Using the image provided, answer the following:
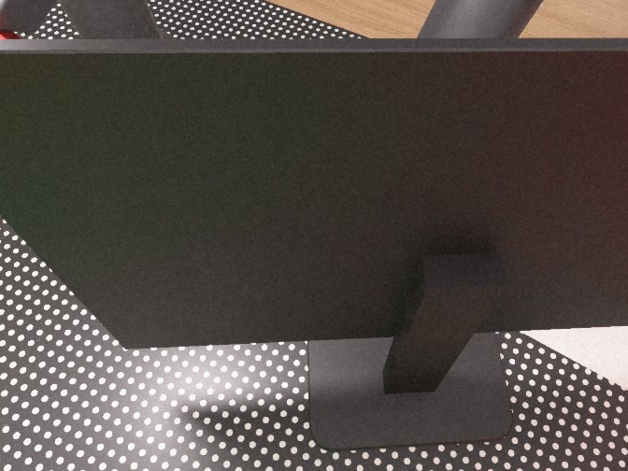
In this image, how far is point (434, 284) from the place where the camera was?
0.356 metres

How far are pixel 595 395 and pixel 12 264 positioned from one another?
0.703 meters

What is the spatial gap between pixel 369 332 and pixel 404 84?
30.4 centimetres

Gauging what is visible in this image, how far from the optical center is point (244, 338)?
1.630 ft

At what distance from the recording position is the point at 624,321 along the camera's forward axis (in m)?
0.499

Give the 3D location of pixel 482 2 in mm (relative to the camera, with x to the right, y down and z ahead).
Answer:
(134, -186, 425)

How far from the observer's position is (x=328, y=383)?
1.950 ft

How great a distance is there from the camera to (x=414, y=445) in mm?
561

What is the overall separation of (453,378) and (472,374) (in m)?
0.022

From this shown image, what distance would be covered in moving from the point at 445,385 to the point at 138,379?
1.105 ft

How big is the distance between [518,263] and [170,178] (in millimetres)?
248

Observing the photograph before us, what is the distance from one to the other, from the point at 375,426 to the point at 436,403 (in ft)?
0.236

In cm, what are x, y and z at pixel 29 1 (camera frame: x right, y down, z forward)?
(-17.9, -14.8, 35.8)

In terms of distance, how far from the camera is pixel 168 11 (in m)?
0.927

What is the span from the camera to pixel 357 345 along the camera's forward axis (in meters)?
0.616

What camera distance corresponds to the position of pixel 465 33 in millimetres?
446

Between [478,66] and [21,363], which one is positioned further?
[21,363]

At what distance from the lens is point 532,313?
472 mm

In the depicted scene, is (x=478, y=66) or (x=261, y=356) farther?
(x=261, y=356)

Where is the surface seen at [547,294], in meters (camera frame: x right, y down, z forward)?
(0.193, 0.049, 0.438)
